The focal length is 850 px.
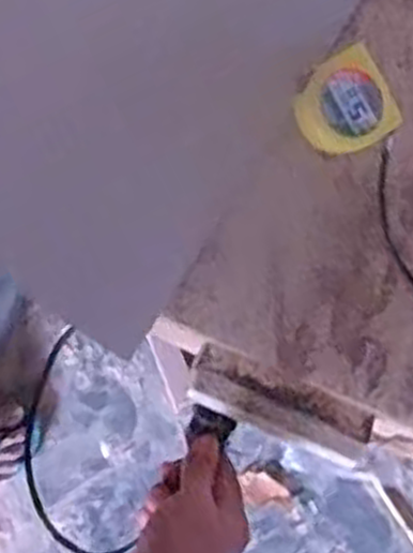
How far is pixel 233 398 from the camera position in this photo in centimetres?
63.2

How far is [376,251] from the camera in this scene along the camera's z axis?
1.977ft

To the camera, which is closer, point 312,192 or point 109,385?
point 312,192

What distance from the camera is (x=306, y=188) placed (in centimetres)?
60.3

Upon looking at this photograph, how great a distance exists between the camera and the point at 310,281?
1.959 ft

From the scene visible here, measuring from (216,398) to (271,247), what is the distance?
122 mm

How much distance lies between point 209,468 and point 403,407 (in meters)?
0.146

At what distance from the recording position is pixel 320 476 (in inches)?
51.88

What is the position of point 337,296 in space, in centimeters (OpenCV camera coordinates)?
(9.0, 1.2, 59.8)

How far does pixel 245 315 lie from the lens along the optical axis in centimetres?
59.3

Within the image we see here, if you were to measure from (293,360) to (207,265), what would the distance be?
8.7 centimetres

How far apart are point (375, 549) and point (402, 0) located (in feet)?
3.035

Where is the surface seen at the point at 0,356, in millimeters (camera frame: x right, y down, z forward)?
(-314, 119, 1313)

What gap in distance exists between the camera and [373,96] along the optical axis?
581mm

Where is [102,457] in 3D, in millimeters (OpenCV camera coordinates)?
(-157, 266, 1318)

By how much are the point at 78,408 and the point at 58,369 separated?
6.7 cm

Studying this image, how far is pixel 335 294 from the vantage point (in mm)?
598

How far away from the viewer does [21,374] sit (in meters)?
1.305

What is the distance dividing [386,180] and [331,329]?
0.113 meters
